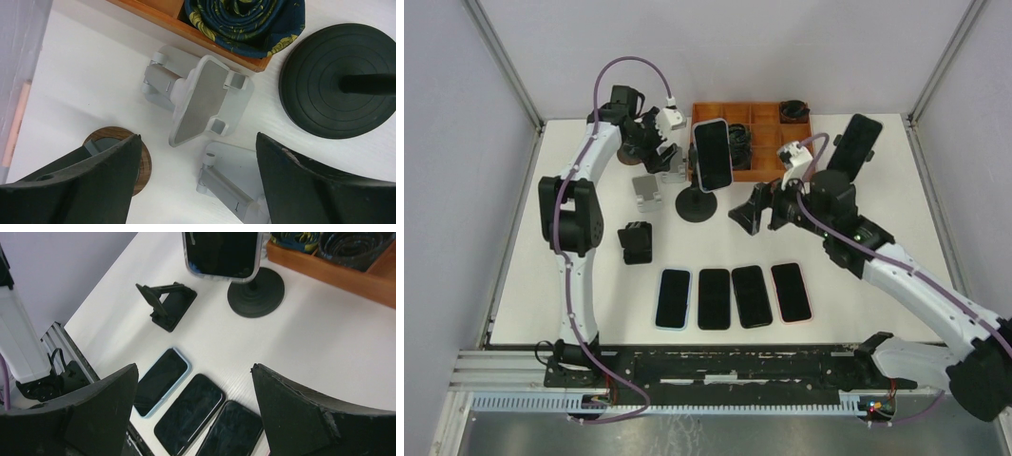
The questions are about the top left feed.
For the fingers to line up with the wood-rimmed round stand near (146, 164), the hand should shift 6 centimetres to the left.
